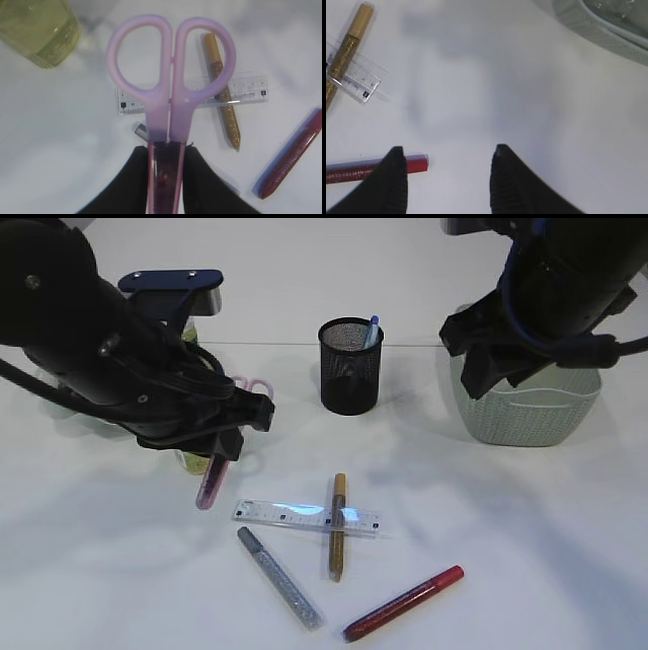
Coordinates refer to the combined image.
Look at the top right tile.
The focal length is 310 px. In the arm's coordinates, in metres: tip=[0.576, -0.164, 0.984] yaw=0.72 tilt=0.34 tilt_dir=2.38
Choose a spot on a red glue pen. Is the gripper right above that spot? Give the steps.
Red glue pen: pixel (361, 170)
Spot straight below the gripper: (450, 98)
Gap right in the picture ≈ -0.086 m
Gap up in the picture ≈ -0.069 m
Picture right, in the arm's axes = (cos(yaw), sin(yaw)) = (cos(0.72), sin(0.72)) = (0.752, 0.659)
Picture up, in the arm's axes = (-sin(yaw), cos(yaw)) = (-0.659, 0.752)
Move = gap right · picture right + gap up · picture up = -0.086 · (0.752, 0.659) + (-0.069) · (-0.659, 0.752) = (-0.019, -0.109) m
Goal = tip + move = (0.576, -0.164) + (-0.019, -0.109) = (0.557, -0.273) m
Distance to move = √((-0.019)² + (-0.109)²) = 0.111 m
Lined up (within 0.02 m)? 0.111 ≥ 0.02, so no
